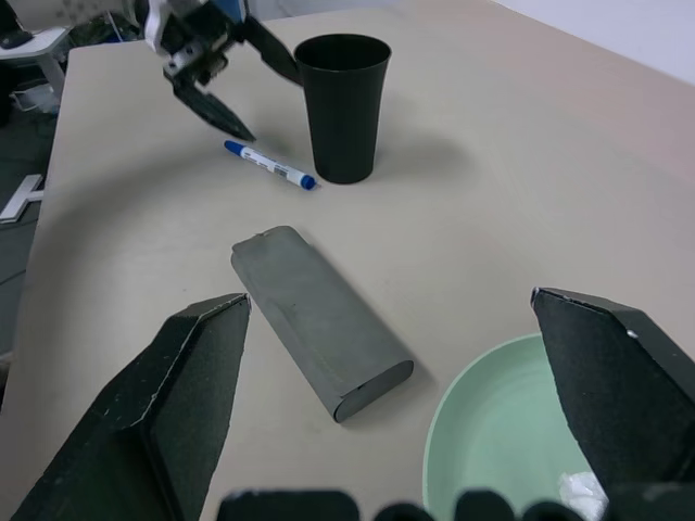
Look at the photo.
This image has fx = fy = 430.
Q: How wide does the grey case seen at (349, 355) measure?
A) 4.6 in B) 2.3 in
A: B)
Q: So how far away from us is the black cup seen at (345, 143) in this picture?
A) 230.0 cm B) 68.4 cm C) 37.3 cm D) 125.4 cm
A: C)
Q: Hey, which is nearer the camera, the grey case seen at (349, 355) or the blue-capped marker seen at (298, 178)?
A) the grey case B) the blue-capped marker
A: A)
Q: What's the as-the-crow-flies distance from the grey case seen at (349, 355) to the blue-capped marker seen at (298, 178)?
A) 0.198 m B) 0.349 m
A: A)
